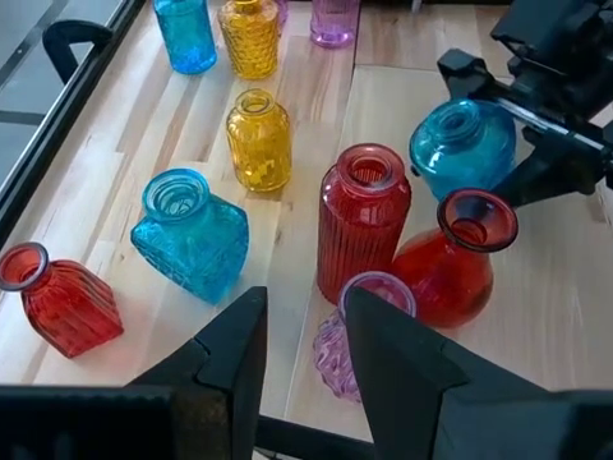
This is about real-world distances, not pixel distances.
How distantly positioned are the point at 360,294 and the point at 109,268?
0.348 m

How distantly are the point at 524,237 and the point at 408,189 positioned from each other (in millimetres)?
176

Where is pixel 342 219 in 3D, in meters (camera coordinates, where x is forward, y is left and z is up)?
(0.227, -0.019, 0.006)

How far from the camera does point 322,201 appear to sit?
0.236m

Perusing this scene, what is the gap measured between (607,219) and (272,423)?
40.5 cm

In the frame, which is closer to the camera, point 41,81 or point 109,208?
point 109,208

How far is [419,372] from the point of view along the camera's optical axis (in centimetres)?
6.6

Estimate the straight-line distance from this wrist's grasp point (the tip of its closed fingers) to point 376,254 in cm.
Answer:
14.5

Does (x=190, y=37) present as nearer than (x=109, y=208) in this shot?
No

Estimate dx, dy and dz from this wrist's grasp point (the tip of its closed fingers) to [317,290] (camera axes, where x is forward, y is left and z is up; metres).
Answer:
(0.219, -0.006, -0.028)

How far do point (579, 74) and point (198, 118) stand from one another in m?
0.377

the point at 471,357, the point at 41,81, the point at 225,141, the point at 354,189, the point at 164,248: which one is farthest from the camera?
the point at 41,81

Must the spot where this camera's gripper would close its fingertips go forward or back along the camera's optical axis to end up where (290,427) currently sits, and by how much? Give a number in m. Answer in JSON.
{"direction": "forward", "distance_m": 0.038}

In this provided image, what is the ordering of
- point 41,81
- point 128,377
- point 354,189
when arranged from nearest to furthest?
point 354,189 → point 128,377 → point 41,81

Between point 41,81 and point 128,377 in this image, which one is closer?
point 128,377

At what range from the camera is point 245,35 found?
48.4 cm

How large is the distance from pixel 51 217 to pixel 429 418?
456mm

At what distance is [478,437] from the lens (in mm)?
53

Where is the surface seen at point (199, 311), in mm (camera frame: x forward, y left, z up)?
(361, 95, -72)

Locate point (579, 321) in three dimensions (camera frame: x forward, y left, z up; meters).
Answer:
(0.311, -0.195, -0.066)

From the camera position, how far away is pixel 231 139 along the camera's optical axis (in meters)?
0.382

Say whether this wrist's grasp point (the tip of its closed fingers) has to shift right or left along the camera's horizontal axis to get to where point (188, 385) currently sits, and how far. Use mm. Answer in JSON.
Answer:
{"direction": "left", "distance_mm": 18}

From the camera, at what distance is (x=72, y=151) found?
46.7 cm

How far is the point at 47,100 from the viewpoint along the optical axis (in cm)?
179.9

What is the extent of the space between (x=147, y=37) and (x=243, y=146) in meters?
0.339

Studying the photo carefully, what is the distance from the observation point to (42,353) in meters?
0.339

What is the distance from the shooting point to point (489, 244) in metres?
0.228
